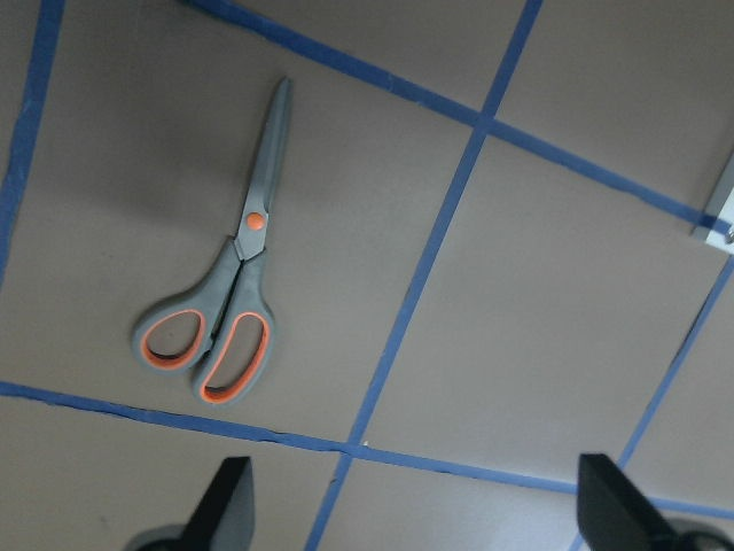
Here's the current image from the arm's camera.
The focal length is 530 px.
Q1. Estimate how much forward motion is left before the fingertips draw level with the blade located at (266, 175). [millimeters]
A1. 155 mm

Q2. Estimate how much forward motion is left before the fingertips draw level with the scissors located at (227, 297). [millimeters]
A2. 165 mm

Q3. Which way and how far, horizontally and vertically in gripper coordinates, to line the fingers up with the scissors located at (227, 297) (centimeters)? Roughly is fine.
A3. 10 cm to the left, 3 cm up

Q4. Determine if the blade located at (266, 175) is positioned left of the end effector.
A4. Yes

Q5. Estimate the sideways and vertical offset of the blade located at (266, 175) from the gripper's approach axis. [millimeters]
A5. 72 mm to the left, 100 mm up

